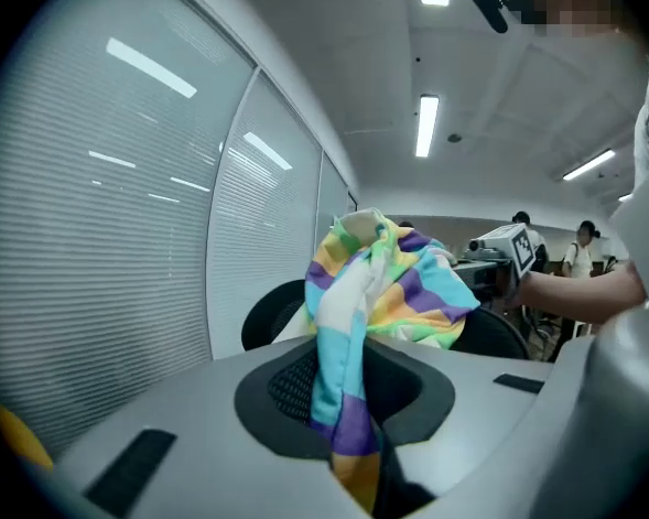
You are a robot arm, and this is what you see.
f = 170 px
**Question:** So how much further back is point x=449, y=212 than point x=197, y=267, then?
**Answer:** 2.18 m, approximately.

**Question:** For this image, is the camera closer to point x=263, y=188 or not, when compared with point x=331, y=140?
**Answer:** yep

**Question:** I'd like the distance from the camera to point x=196, y=149.
**Answer:** It's 0.54 m away.

**Question:** How far does the camera sit from point x=295, y=193?
**Answer:** Roughly 1.30 m.

**Question:** What's the z-distance of point x=338, y=116 from the camera?
**Answer:** The camera is 1.96 m from point x=338, y=116.

